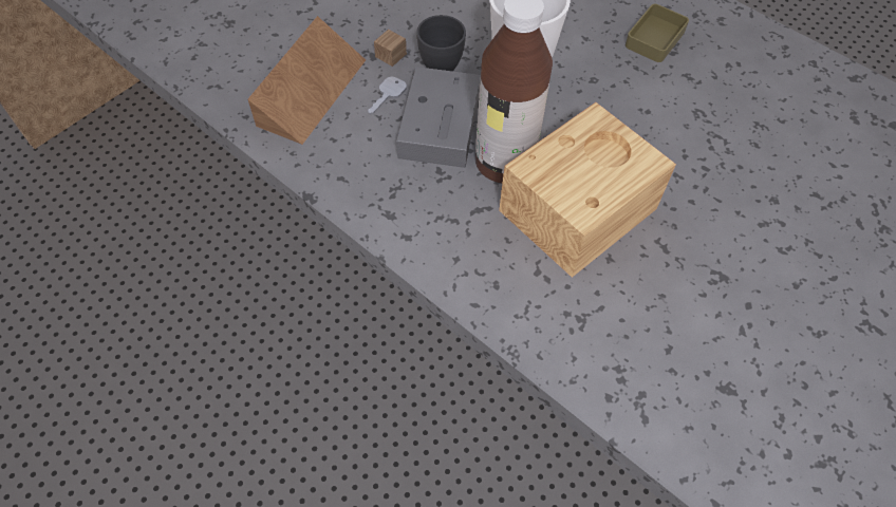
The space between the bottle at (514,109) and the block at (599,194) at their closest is 1.1 cm.
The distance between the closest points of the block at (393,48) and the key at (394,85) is 1.7 cm.
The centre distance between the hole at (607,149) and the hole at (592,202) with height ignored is 6.0 cm.
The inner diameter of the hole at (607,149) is 4.0 cm.
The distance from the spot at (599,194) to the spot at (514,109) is 10.0 cm.
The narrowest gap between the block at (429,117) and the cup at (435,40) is 1.0 cm.
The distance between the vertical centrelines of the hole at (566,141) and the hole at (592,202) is 6.7 cm.
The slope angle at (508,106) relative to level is 90°.
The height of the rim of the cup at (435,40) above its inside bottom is 4.1 cm.
